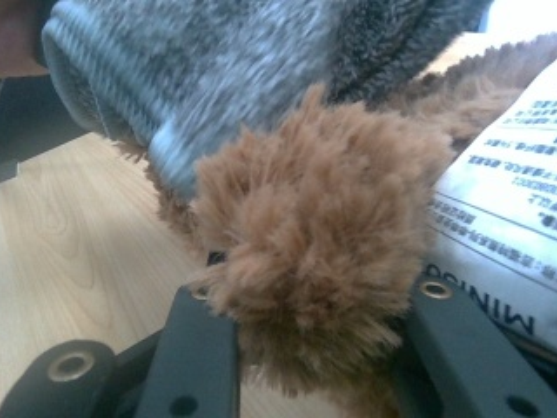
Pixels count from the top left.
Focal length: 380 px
Operator: What distance is there between the brown furry tuft near [315, 227] and the label near [542, 183]?
1) 6 centimetres
2) 3 centimetres
Robot: 1
Operator: Please tell me the depth of the brown furry tuft near [315, 227] as seen from the camera.
1) 7 centimetres
2) 11 centimetres
3) 17 centimetres
4) 26 centimetres
Robot: 1
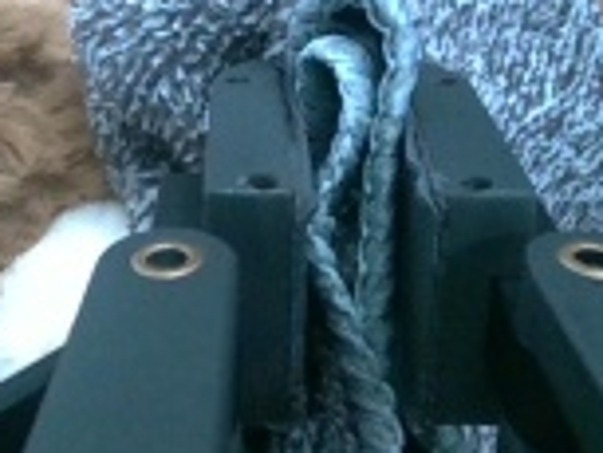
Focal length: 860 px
Operator: What distance is there between pixel [494, 183] and pixel [25, 395]?
1) 2 centimetres
2) 5 centimetres
Robot: 2
Operator: Please tell me the depth of pixel [139, 376] as seen from the camera.
1) 6 centimetres
2) 3 centimetres
Robot: 1
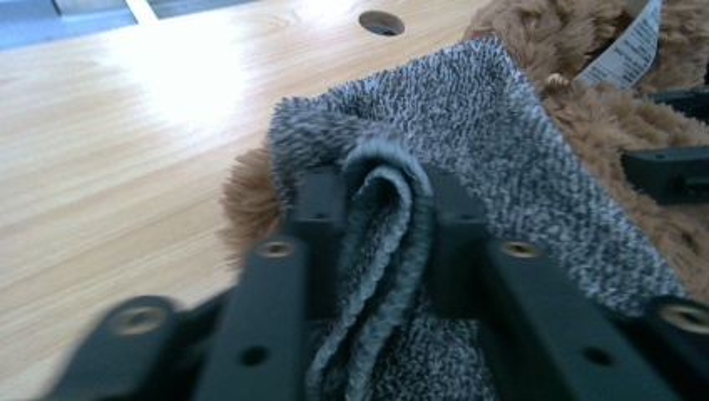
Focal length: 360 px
Operator: What distance is there between pixel [606, 233] and the grey garment near [469, 157]?
Robot: 5 centimetres
Operator: Please tell me the depth of the grey garment near [469, 157] as seen from the camera.
1) 13 centimetres
2) 8 centimetres
3) 4 centimetres
Robot: 1
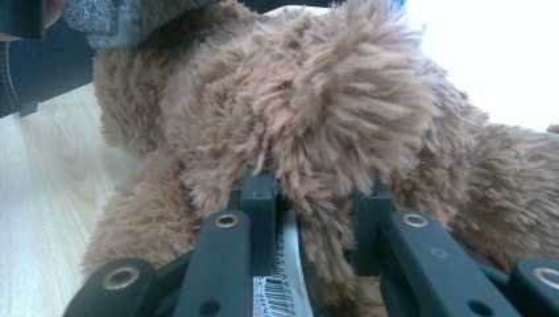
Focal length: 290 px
Operator: What distance is there between the white barcode tag near [280, 291] and pixel [343, 163]?
1) 6 centimetres
2) 4 centimetres
Robot: 2
Operator: Please tell me the depth of pixel [531, 56] as seen from the camera.
1) 30 centimetres
2) 64 centimetres
Robot: 1
